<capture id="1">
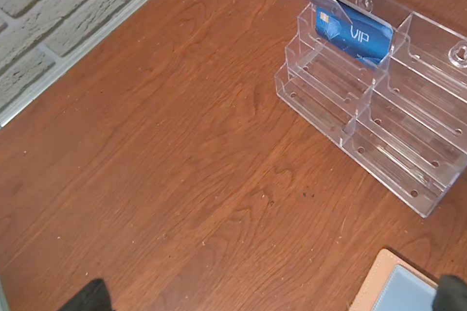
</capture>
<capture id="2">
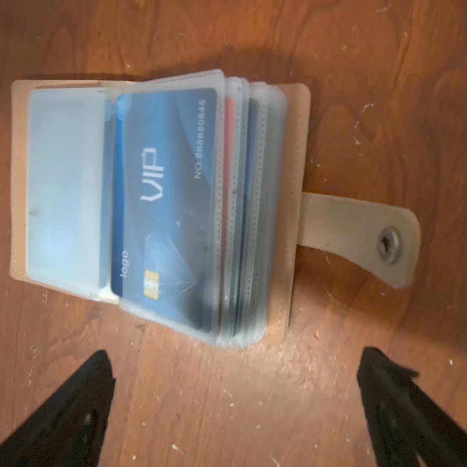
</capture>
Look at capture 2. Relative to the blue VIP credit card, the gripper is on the right.
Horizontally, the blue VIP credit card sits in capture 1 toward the right.
